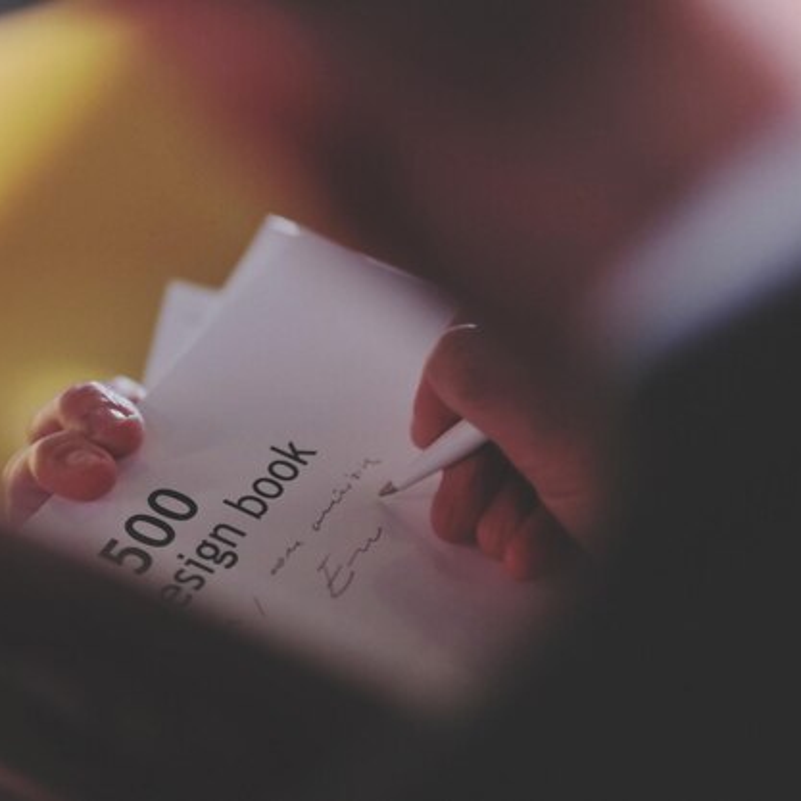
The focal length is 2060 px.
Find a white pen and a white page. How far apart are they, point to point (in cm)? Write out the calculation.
White pen: pixel (438, 456), depth ≈ 64.7 cm
White page: pixel (325, 509), depth ≈ 65.1 cm
Difference in the image plane ≈ 3.9 cm
Depth difference = 65.1 - 64.7 = 0.4 cm
Total distance = sqrt(difference in the image plane^2 + depth difference^2) = sqrt(3.9^2 + 0.4^2) = 3.9 cm
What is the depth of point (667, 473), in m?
0.519
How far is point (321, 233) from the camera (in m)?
0.765
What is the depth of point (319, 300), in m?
0.735
